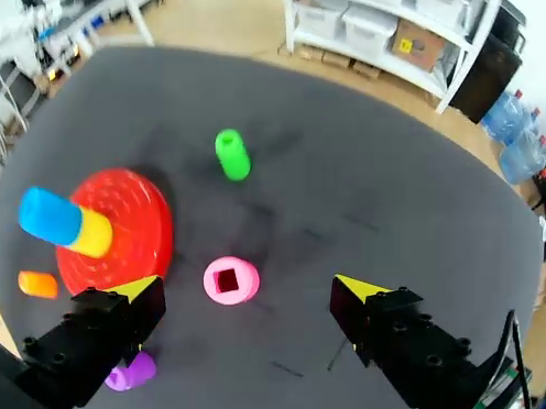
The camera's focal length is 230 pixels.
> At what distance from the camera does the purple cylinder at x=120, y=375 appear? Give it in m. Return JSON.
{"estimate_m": 0.132}
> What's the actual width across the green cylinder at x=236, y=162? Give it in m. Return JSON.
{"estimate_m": 0.026}
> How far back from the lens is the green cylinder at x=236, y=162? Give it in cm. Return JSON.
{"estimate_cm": 22.0}
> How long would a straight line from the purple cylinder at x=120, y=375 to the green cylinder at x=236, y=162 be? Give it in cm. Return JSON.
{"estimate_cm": 23.1}
